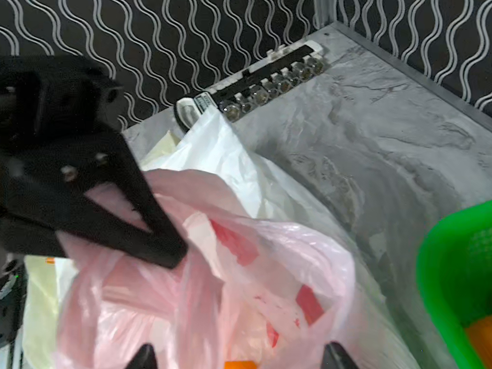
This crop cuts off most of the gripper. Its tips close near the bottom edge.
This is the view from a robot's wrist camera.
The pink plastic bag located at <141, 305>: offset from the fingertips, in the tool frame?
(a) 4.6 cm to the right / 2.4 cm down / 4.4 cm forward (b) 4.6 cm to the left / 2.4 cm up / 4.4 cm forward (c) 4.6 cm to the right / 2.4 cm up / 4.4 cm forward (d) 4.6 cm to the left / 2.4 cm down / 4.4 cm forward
d
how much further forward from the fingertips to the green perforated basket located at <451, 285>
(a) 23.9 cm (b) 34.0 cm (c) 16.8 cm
c
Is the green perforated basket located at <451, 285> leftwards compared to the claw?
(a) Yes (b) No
b
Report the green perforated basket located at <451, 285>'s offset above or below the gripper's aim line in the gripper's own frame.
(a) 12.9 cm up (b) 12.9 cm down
b
